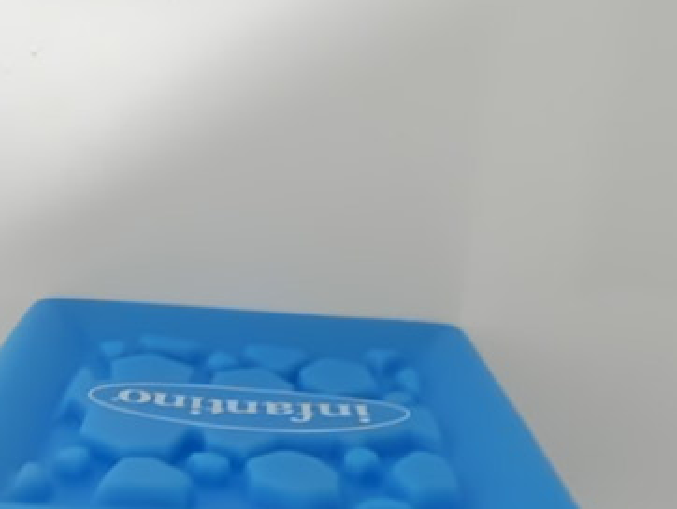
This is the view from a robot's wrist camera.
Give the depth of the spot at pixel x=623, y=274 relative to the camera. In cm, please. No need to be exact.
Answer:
12 centimeters.
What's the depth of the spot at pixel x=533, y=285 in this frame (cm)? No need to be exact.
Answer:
12 centimeters.
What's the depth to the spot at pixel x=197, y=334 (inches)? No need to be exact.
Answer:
4 inches.
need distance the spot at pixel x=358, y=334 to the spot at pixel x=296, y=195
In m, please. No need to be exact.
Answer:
0.02 meters.
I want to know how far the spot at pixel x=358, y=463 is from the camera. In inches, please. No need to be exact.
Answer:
3 inches.
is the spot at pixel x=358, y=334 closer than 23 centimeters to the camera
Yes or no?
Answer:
Yes.
